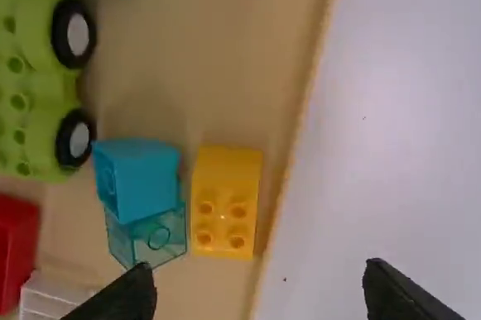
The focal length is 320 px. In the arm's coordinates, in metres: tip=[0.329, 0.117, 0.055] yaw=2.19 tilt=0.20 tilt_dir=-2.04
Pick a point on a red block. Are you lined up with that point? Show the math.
Red block: at (7, 249)
Where the gripper would land: (273, 183)
Offset right in the picture ≈ -0.143 m
Offset up in the picture ≈ -0.035 m
Picture right, in the arm's axes = (cos(yaw), sin(yaw)) = (cos(2.19), sin(2.19)) = (-0.580, 0.814)
Picture up, in the arm's axes = (-sin(yaw), cos(yaw)) = (-0.814, -0.580)
Move = offset right · picture right + offset up · picture up = -0.143 · (-0.580, 0.814) + (-0.035) · (-0.814, -0.580) = (0.111, -0.096) m
Target = tip + move = (0.329, 0.117) + (0.111, -0.096) = (0.440, 0.021) m
Distance to move = √(0.111² + (-0.096)²) = 0.147 m
Lined up (within 0.02 m)? 0.147 ≥ 0.02, so no
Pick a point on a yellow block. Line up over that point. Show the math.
Yellow block: at (227, 199)
Where the gripper would land: (273, 183)
Offset right in the picture ≈ -0.021 m
Offset up in the picture ≈ -0.001 m
Picture right, in the arm's axes = (cos(yaw), sin(yaw)) = (cos(2.19), sin(2.19)) = (-0.580, 0.814)
Picture up, in the arm's axes = (-sin(yaw), cos(yaw)) = (-0.814, -0.580)
Move = offset right · picture right + offset up · picture up = -0.021 · (-0.580, 0.814) + (-0.001) · (-0.814, -0.580) = (0.013, -0.017) m
Target = tip + move = (0.329, 0.117) + (0.013, -0.017) = (0.342, 0.100) m
Distance to move = √(0.013² + (-0.017)²) = 0.021 m
Lined up before moving (within 0.02 m)? 0.021 ≥ 0.02, so no
